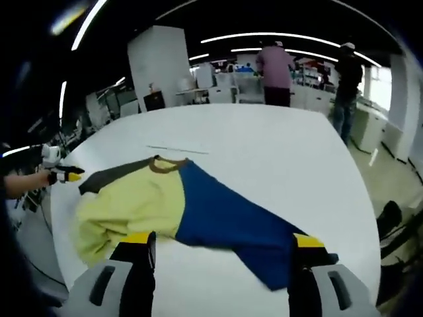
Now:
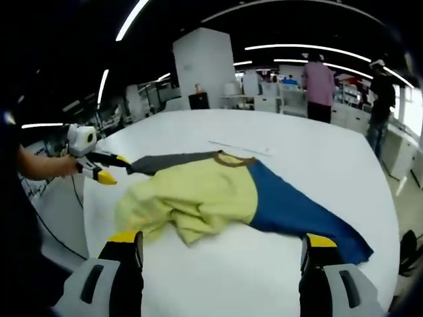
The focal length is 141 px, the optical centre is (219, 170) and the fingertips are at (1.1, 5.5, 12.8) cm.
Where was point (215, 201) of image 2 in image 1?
[142, 216]
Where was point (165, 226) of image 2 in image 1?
[106, 246]
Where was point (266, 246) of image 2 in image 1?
[192, 262]
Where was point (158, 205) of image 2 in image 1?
[93, 227]
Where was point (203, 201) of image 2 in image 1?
[129, 218]
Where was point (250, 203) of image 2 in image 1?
[176, 213]
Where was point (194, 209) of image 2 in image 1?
[124, 228]
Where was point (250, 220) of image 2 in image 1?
[174, 235]
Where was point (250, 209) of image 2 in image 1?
[175, 221]
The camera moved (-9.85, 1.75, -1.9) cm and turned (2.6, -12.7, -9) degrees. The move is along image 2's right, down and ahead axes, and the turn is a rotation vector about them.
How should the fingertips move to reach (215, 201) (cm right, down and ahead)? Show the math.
Match in image 1: (142, 216)
Lens distortion: too large to triangulate
Estimated depth ≈ 28.5 cm
Right of the camera = (x - centre x) * depth / focal length = (215 - 219) * 28.5 / 141 = -0.8 cm
Down from the camera = (y - centre y) * depth / focal length = (201 - 170) * 28.5 / 141 = 6.3 cm
Offset = (right, down, depth) - fingertips = (-0.8, 6.3, 28.5) - (1.1, 5.5, 12.8) = (-1.9, 0.8, 15.7) cm
Would closing now pinch that exact spot? no
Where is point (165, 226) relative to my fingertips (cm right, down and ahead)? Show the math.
Match in image 1: (106, 246)
Lens distortion: too large to triangulate
Estimated depth ≈ 24.9 cm
Right of the camera ≈ -10.8 cm
Down from the camera ≈ 11.2 cm
Offset = (right, down, depth) - fingertips = (-10.8, 11.2, 24.9) - (1.1, 5.5, 12.8) = (-11.9, 5.7, 12.1) cm
Would closing now pinch that exact spot? no
